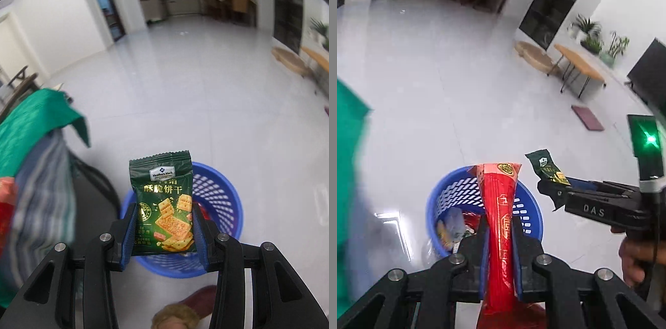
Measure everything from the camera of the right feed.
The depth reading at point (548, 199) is thirty-two inches.
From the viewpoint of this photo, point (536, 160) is ten inches away.
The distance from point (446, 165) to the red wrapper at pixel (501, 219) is twenty-six inches.
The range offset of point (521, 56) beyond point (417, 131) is thirty-nine inches.
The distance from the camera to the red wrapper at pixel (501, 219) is four inches.
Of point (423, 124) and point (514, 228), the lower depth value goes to point (514, 228).
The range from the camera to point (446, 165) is twenty-nine inches.
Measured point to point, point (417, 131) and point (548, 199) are twenty-four inches apart.
